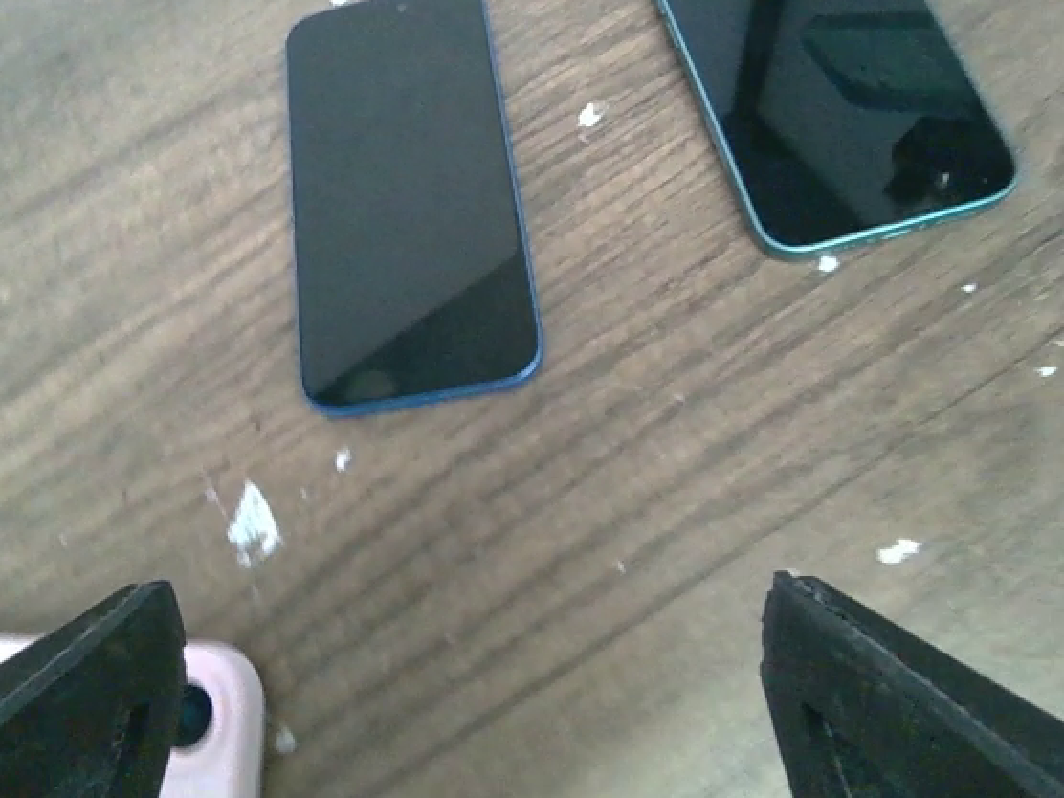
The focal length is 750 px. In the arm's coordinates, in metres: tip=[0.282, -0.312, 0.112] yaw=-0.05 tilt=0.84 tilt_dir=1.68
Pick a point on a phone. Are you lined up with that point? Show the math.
Phone: pixel (418, 312)
Spot straight below the gripper: (543, 644)
Offset right in the picture ≈ -0.032 m
Offset up in the picture ≈ 0.091 m
Picture right, in the arm's axes = (cos(yaw), sin(yaw)) = (cos(-0.05), sin(-0.05)) = (0.999, -0.050)
Picture up, in the arm's axes = (-sin(yaw), cos(yaw)) = (0.050, 0.999)
Move = offset right × picture right + offset up × picture up = -0.032 × (0.999, -0.050) + 0.091 × (0.050, 0.999) = (-0.027, 0.093) m
Goal = tip + move = (0.282, -0.312) + (-0.027, 0.093) = (0.255, -0.219) m
Length of the move = √((-0.027)² + 0.093²) = 0.097 m
Lined up (within 0.02 m)? 0.097 ≥ 0.02, so no
